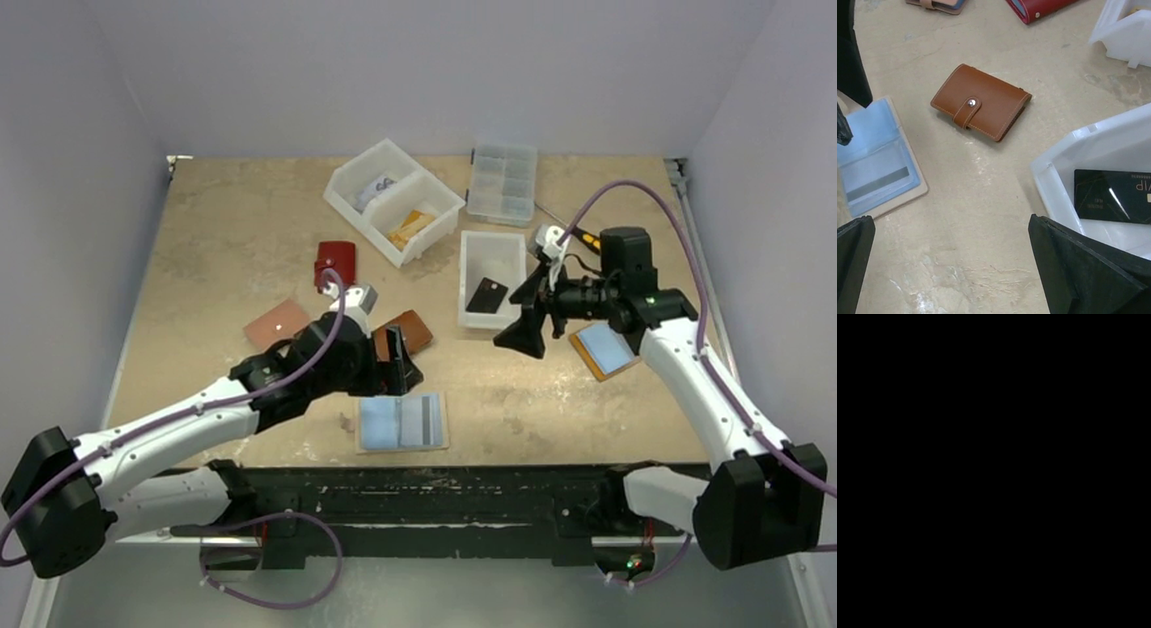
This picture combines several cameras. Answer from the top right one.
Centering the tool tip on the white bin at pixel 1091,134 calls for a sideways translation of 12.0 centimeters right.
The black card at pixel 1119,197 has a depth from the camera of 29.2 centimeters.
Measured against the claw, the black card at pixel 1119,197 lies right.
